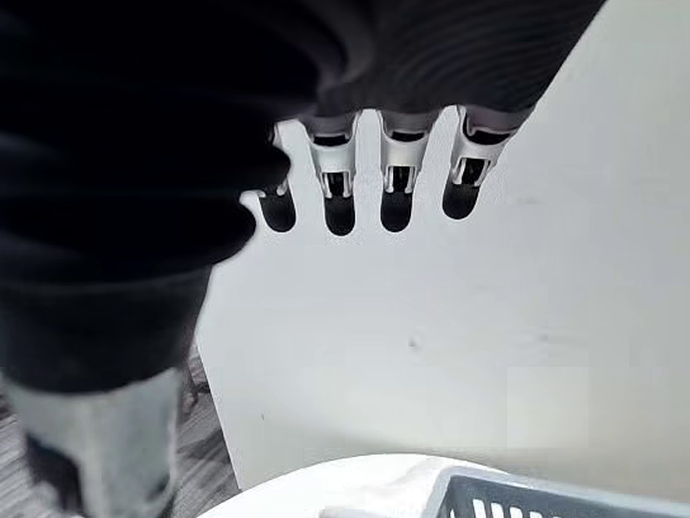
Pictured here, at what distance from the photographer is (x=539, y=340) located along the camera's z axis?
52.2cm

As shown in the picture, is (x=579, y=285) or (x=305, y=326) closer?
(x=579, y=285)

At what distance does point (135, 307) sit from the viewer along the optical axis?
59 millimetres

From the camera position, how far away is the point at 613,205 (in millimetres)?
457

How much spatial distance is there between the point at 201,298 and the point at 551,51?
0.08 meters

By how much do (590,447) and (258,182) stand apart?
0.64m

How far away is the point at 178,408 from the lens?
0.264 ft

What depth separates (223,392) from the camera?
0.81m

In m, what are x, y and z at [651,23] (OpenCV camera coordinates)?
(0.312, -0.239, 0.406)

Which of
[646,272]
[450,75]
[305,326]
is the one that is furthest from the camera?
[305,326]

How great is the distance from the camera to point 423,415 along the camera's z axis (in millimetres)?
623

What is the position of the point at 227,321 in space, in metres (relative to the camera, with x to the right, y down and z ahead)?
(-0.233, 0.125, 0.749)

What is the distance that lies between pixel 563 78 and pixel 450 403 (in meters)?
0.46

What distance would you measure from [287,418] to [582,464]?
1.655ft

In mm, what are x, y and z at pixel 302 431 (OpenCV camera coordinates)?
(-85, 345, 747)

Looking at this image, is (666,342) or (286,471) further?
(286,471)

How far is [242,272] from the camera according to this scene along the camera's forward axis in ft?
2.29

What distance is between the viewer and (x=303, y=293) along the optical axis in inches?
25.87

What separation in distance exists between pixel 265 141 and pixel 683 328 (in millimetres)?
575

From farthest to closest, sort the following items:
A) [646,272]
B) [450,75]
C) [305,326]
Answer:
[305,326] > [646,272] > [450,75]

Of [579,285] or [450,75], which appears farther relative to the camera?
[579,285]

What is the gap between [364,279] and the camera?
604 mm

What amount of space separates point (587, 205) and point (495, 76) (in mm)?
466
